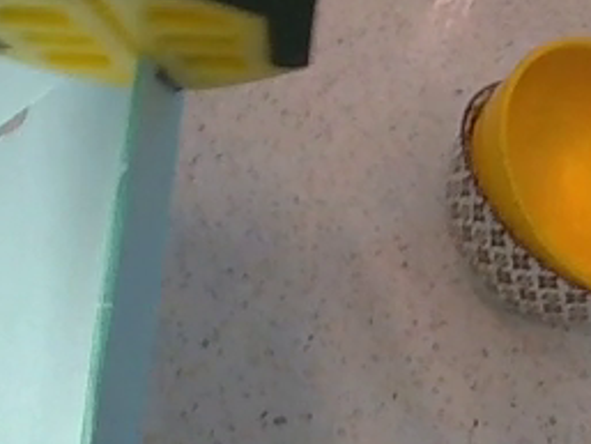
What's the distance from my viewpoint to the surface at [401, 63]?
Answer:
49.6cm or so.
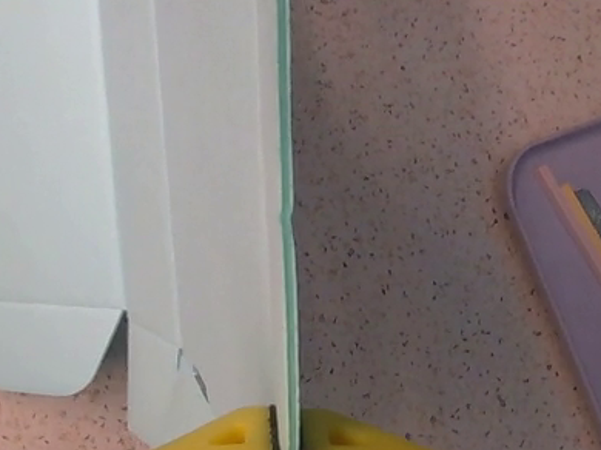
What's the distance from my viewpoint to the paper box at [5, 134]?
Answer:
23.3cm or so.
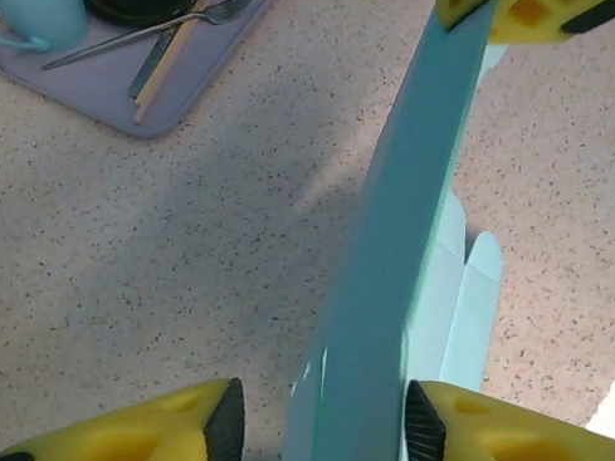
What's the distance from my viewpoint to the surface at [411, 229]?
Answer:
11.0cm or so.
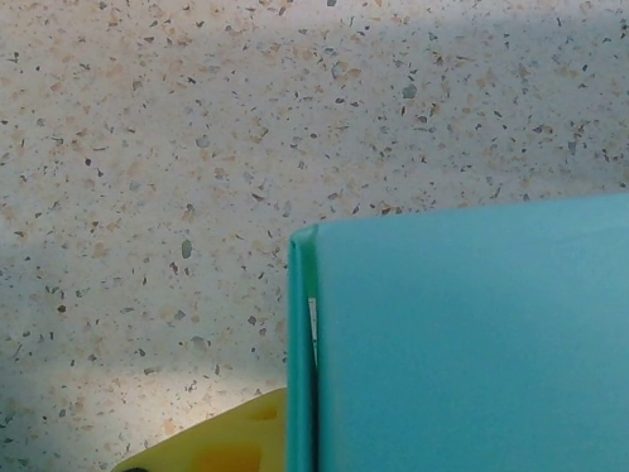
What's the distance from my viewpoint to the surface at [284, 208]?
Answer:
15.1cm or so.
